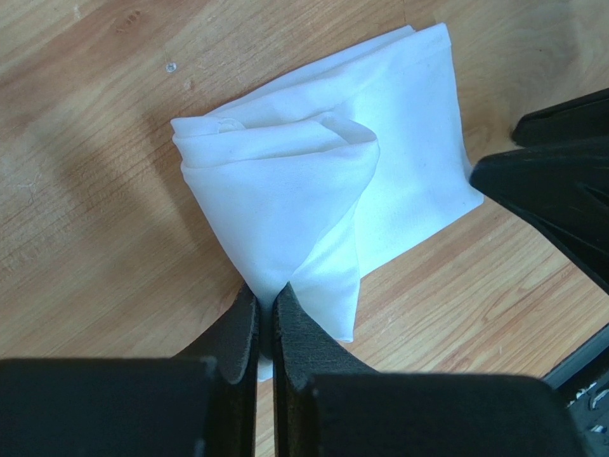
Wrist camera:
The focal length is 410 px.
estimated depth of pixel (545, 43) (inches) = 6.8
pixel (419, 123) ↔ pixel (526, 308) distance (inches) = 5.1
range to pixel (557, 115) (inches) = 6.4
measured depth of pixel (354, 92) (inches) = 5.6
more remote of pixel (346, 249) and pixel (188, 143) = pixel (346, 249)
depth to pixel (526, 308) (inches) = 8.9
